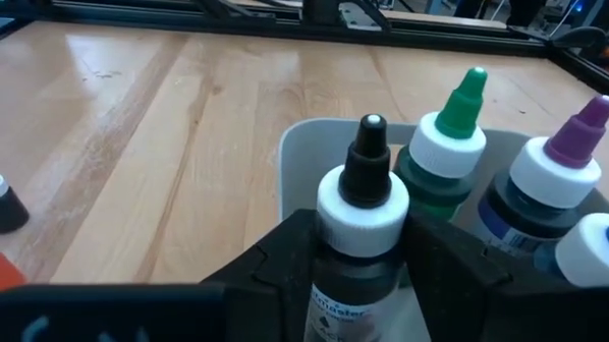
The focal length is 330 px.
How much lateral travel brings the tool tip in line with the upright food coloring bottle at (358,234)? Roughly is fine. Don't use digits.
Two millimetres left

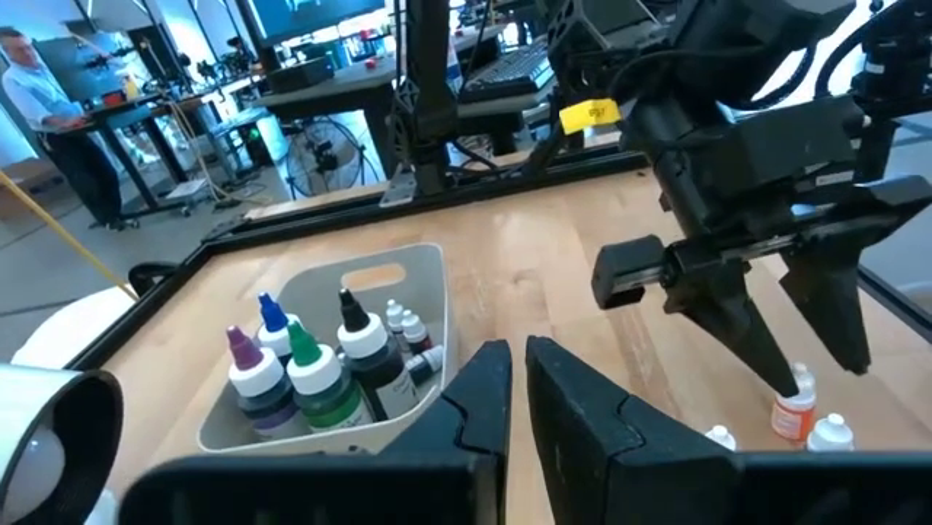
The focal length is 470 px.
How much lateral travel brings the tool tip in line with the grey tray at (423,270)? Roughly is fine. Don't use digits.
Fifty-one millimetres left

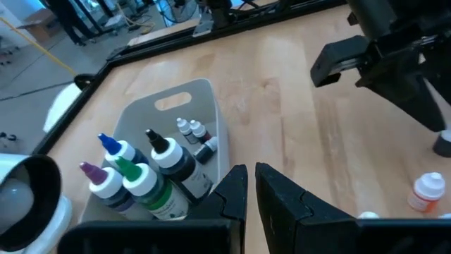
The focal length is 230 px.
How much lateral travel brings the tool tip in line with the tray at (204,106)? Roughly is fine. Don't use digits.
Forty-four millimetres left

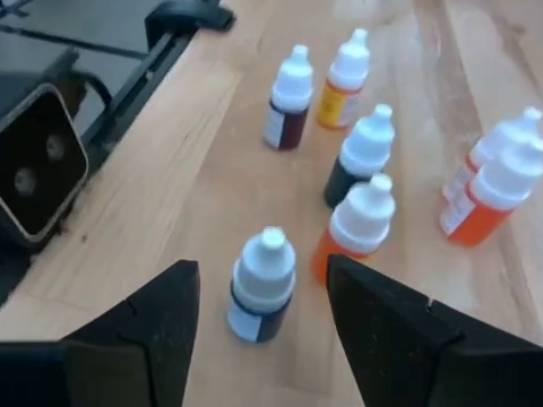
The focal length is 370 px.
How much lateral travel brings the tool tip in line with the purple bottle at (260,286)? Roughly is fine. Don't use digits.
Two millimetres left

